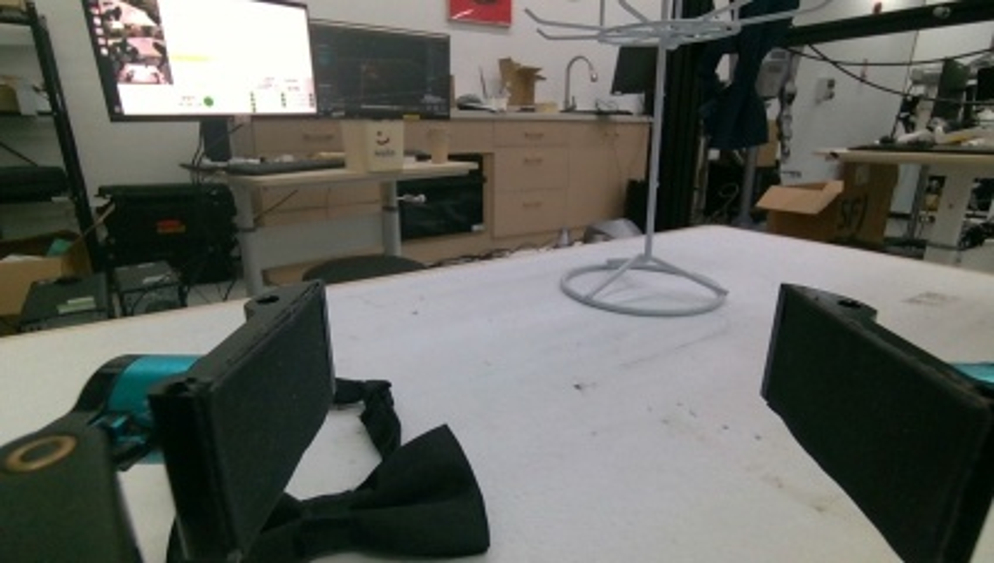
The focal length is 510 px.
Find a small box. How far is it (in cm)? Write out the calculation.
Location: (373, 137)
Endpoints: (345, 145), (402, 145)
Size in pixels = 402 - 345 = 57 px
Actual size ~ 16.8 cm
Depth = focal length * actual size / size in pixels = 510 * 16.8 / 57 = 150.3 cm
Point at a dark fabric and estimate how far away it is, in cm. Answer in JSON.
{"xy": [732, 111], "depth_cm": 39.2}
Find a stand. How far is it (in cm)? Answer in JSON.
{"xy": [671, 31], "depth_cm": 37.5}
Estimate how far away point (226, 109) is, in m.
1.52
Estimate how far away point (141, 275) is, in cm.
152.7
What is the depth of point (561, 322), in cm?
36.9
